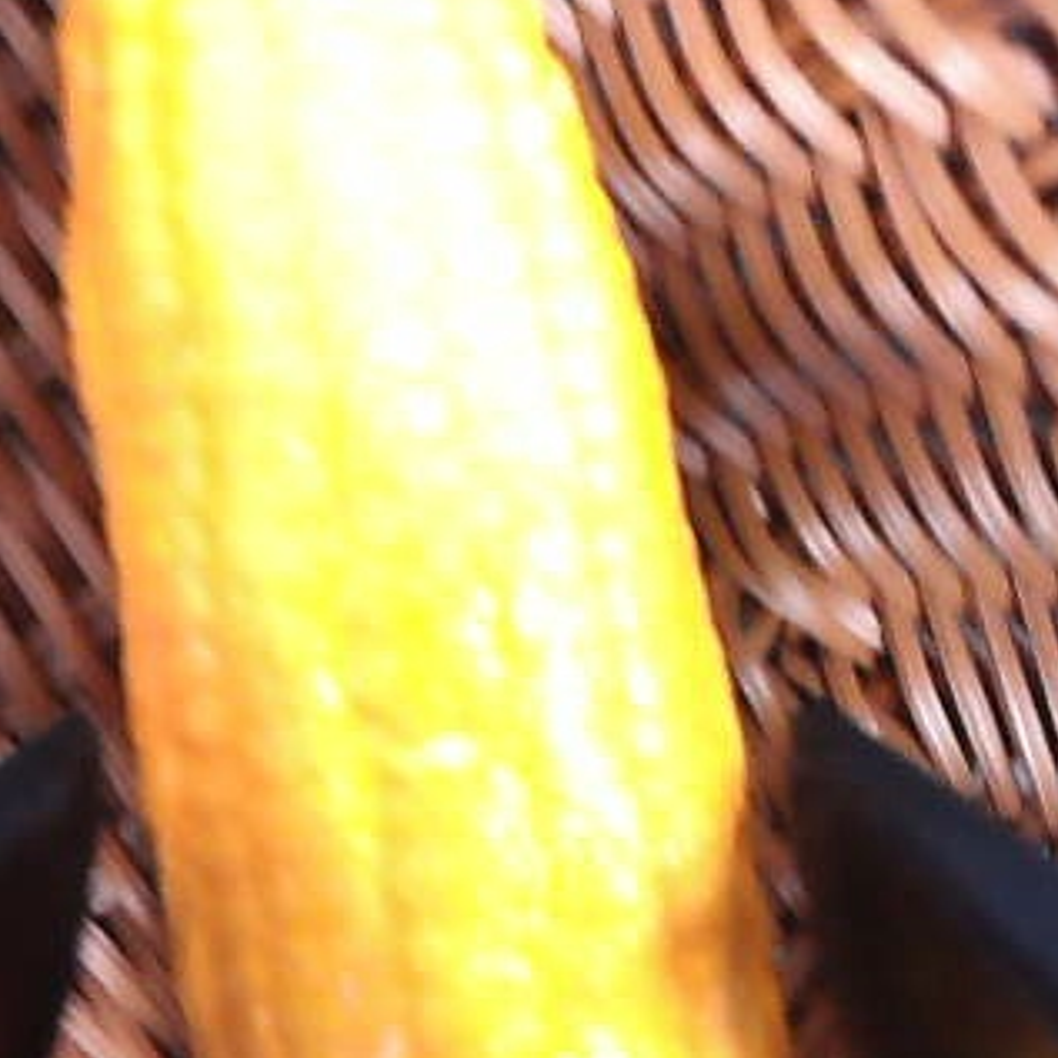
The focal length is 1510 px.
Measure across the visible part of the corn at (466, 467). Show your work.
Real size: about 4.4 cm
Opposite edges: (109, 522), (670, 436)
Size in the image = sqrt((670 - 109)^2 + (522 - 436)^2) = 568 px
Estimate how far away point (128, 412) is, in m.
0.114
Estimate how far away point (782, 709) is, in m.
0.149
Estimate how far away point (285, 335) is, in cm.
10.6
